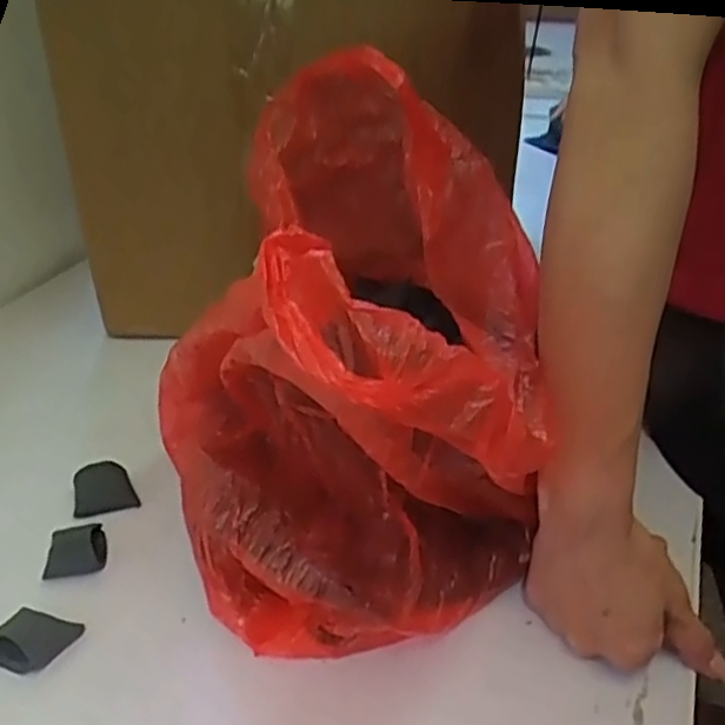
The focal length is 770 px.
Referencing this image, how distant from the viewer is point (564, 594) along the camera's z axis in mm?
432

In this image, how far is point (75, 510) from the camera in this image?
535mm

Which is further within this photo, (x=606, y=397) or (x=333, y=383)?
(x=606, y=397)

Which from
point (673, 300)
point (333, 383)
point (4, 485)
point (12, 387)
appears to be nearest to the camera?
point (333, 383)

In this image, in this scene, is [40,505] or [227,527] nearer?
[227,527]

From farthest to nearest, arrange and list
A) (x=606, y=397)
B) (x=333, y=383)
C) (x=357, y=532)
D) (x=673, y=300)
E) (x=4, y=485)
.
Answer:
1. (x=4, y=485)
2. (x=673, y=300)
3. (x=357, y=532)
4. (x=606, y=397)
5. (x=333, y=383)

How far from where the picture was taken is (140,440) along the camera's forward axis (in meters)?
0.588

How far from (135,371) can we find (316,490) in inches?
11.37

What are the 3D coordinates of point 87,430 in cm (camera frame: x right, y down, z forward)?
(-22.0, 5.4, 61.3)

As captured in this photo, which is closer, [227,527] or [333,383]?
[333,383]

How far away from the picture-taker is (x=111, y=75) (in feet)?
2.039

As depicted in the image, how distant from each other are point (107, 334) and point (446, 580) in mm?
451

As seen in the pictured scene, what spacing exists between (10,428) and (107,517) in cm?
16.1

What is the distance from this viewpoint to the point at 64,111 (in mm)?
649

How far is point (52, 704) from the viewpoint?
419 mm

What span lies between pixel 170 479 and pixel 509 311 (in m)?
0.270

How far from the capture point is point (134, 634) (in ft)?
1.485

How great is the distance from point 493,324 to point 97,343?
0.456 meters

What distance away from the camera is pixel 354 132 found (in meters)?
0.538

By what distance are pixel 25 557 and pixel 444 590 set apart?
0.274 metres

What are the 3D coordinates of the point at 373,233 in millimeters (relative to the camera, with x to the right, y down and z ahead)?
(8, -95, 564)

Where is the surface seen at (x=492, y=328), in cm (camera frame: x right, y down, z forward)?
(7.4, -1.9, 43.8)

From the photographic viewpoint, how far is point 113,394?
2.151ft
